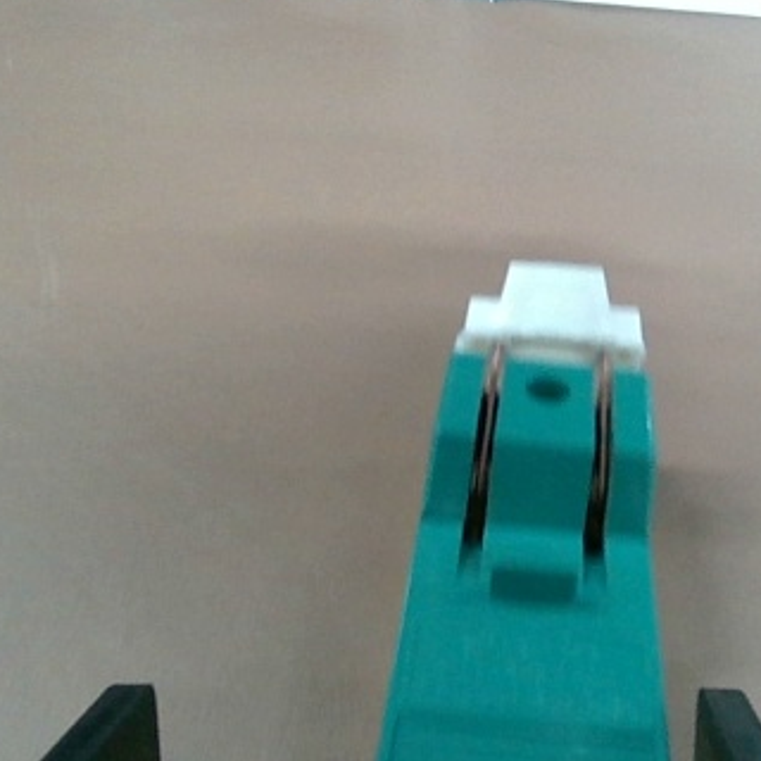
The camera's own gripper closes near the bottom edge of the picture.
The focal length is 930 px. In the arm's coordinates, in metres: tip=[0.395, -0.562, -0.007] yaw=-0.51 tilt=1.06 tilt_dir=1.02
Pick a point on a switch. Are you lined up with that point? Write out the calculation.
Switch: at (526, 695)
Going straight down, the gripper lands at: (427, 741)
Gap right in the image ≈ 0.014 m
Gap up in the image ≈ -0.011 m (measured in the arm's xy plane; from this camera angle, the point appears above the landing spot)
Image right, in the arm's axes = (cos(yaw), sin(yaw)) = (cos(-0.51), sin(-0.51)) = (0.873, -0.488)
Image up, in the arm's axes = (-sin(yaw), cos(yaw)) = (0.488, 0.873)
Move = gap right · image right + gap up · image up = 0.014 · (0.873, -0.488) + (-0.011) · (0.488, 0.873) = (0.007, -0.016) m
Goal = tip + move = (0.395, -0.562) + (0.007, -0.016) = (0.402, -0.578) m
Distance to move = √(0.007² + (-0.016)²) = 0.017 m
Lined up (within 0.02 m)? 0.017 < 0.02, so yes
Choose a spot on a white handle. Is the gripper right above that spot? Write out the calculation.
White handle: at (550, 307)
Going straight down, the gripper lands at: (427, 741)
Gap right in the image ≈ 0.022 m
Gap up in the image ≈ 0.074 m
Image right, in the arm's axes = (cos(yaw), sin(yaw)) = (cos(-0.51), sin(-0.51)) = (0.873, -0.488)
Image up, in the arm's axes = (-sin(yaw), cos(yaw)) = (0.488, 0.873)
Move = gap right · image right + gap up · image up = 0.022 · (0.873, -0.488) + 0.074 · (0.488, 0.873) = (0.055, 0.054) m
Goal = tip + move = (0.395, -0.562) + (0.055, 0.054) = (0.450, -0.508) m
Distance to move = √(0.055² + 0.054²) = 0.077 m
Lined up (within 0.02 m)? 0.077 ≥ 0.02, so no
